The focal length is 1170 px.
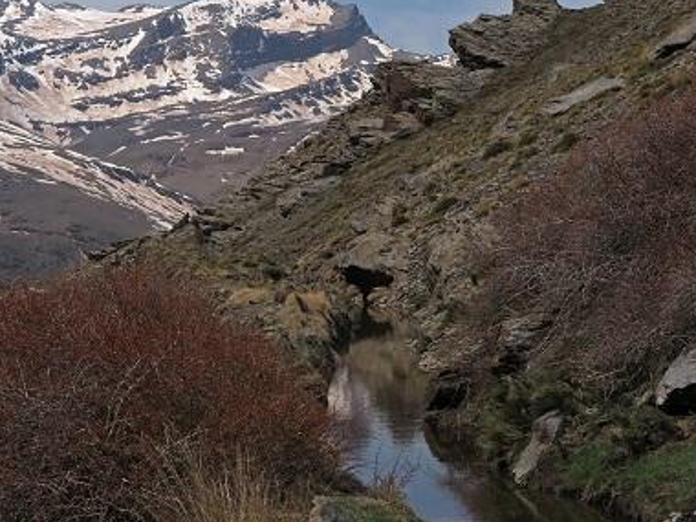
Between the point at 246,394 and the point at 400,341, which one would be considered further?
the point at 400,341

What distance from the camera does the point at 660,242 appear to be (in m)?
22.1

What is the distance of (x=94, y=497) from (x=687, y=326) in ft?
35.9

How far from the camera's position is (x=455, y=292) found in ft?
118

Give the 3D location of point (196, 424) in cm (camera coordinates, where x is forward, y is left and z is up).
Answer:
(1424, 186, -201)

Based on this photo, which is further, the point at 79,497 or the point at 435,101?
the point at 435,101

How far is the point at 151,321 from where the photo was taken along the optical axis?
16456mm

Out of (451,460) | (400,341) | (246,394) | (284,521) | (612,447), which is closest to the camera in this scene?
(284,521)

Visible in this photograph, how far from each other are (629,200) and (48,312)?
12302 mm

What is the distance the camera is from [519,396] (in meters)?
22.4

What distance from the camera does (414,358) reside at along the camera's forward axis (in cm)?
3547

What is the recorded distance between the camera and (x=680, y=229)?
21.9 metres

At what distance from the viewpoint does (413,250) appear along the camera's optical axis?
49673 millimetres

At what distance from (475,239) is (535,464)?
17.4 meters

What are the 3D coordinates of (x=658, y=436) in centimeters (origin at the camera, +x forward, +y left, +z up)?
(1777, -462, -263)

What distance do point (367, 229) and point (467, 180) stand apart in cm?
682

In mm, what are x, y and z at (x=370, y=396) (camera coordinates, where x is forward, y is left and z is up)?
(30841, -600, -3577)

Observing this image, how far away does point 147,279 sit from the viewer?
1936 centimetres

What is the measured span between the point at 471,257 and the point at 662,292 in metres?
14.8

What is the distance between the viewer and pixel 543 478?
1912 cm

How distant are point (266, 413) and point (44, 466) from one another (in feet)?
10.3

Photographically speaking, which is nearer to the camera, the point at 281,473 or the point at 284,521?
the point at 284,521

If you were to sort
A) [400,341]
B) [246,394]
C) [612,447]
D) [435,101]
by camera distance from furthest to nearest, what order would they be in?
[435,101]
[400,341]
[612,447]
[246,394]
